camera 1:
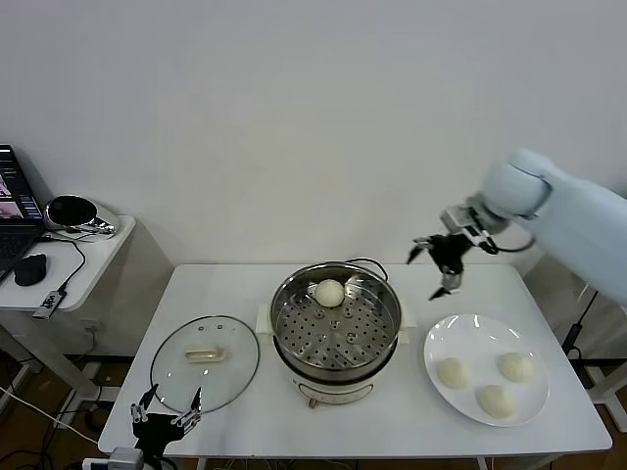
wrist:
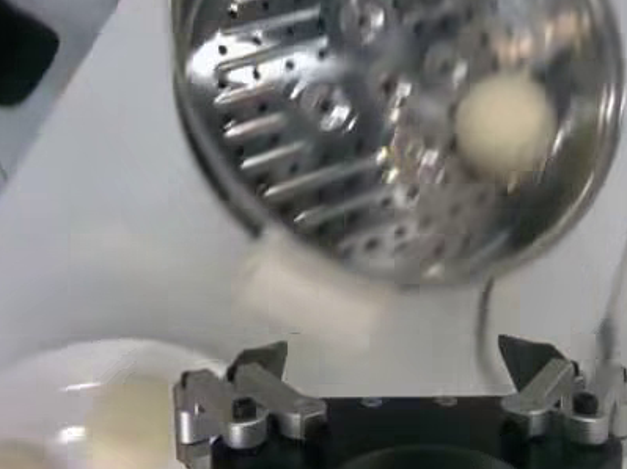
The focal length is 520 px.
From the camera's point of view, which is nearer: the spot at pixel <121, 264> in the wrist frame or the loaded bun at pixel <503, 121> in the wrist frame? The loaded bun at pixel <503, 121> in the wrist frame is nearer the lens.
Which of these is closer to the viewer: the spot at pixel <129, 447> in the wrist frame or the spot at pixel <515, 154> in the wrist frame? It looks like the spot at pixel <515, 154> in the wrist frame is nearer.
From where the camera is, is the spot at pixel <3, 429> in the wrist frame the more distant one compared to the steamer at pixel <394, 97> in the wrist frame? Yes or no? Yes
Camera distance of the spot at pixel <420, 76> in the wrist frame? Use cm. About 37.7 cm from the camera.
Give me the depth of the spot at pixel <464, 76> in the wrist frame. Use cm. I'd estimate 37.9 cm.
